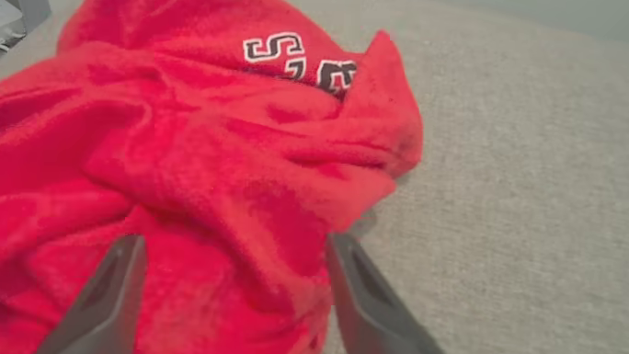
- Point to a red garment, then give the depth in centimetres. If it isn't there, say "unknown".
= (96, 176), 10.0 centimetres
